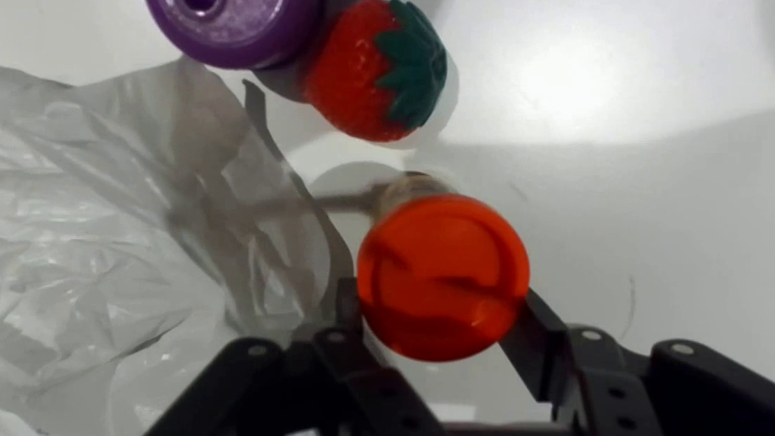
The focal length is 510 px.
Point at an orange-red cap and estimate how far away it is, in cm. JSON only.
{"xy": [448, 251], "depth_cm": 14.4}
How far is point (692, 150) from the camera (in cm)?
19.2
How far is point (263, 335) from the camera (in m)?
0.215
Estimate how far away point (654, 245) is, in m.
0.204
